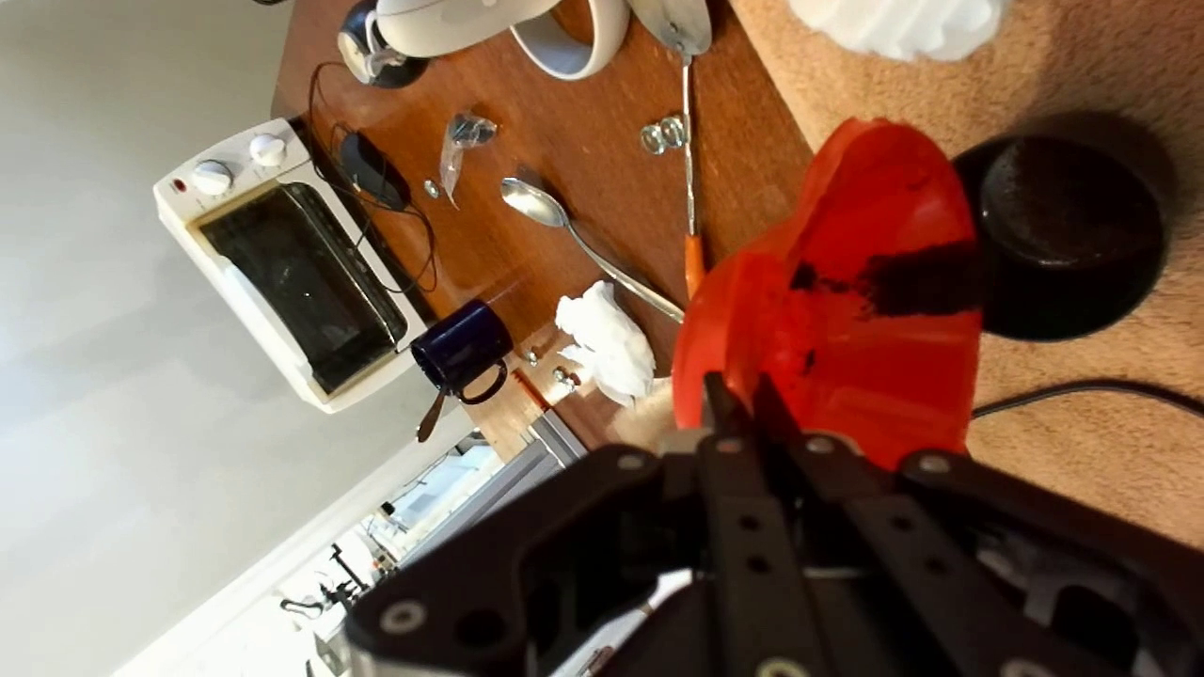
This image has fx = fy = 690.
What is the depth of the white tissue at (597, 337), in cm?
63.7
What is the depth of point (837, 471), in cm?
11.9
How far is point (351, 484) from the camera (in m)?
1.91
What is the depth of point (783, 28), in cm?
31.4
